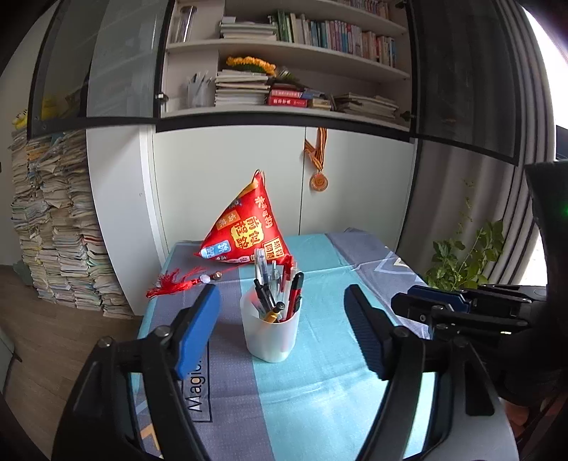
**Question:** Pixel [224, 110] from the tablecloth at [320, 383], distance? Answer in a sentence.
**Answer:** They're about 74.5 cm apart.

**Question:** Tell me whether pixel [428, 101] is closer to the camera than the tablecloth at [320, 383].
**Answer:** no

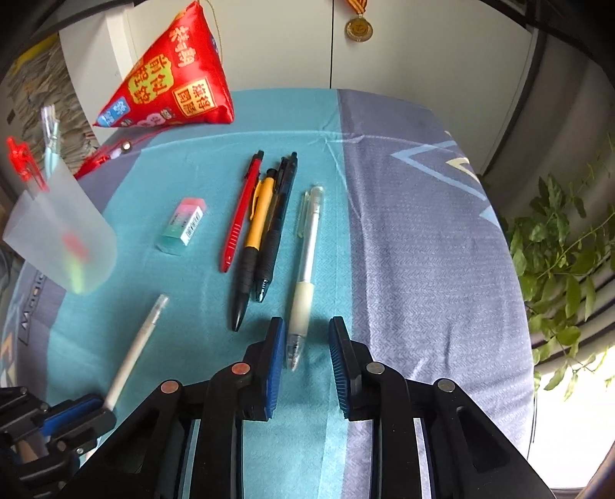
**Question:** Pixel [137, 263] from pixel [303, 121], distance? Answer in a sentence.
**Answer:** They're about 22.7 cm apart.

**Question:** Tell me whether pixel [137, 263] is closer to the camera than pixel [245, 408].
**Answer:** no

